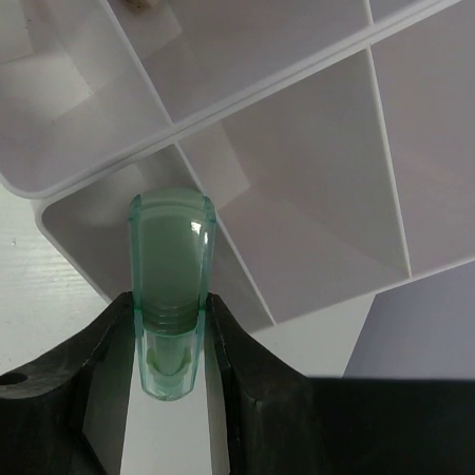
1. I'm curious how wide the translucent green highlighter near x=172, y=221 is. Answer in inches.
1.0
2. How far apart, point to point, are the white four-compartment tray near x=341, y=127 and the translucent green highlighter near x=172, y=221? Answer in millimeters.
62
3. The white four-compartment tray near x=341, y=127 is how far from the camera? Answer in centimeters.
13.2
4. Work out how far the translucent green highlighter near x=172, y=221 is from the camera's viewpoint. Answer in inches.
5.0
